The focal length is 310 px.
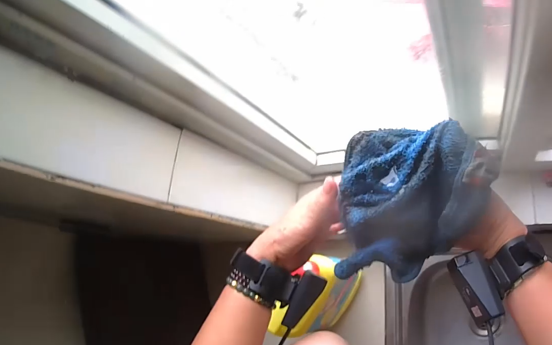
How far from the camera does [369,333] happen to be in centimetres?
56.0

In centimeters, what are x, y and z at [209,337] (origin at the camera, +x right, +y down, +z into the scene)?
(-7.7, 15.8, 28.1)

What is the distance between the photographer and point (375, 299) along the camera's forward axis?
1.898 feet

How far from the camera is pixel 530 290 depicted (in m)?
0.191

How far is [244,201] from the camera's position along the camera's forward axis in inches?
20.95

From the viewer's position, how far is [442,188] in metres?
0.255

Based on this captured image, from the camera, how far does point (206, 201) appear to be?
489 mm

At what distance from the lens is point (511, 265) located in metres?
0.212

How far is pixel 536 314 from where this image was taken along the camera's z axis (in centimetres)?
17.8

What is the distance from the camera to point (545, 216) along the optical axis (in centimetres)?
36.7
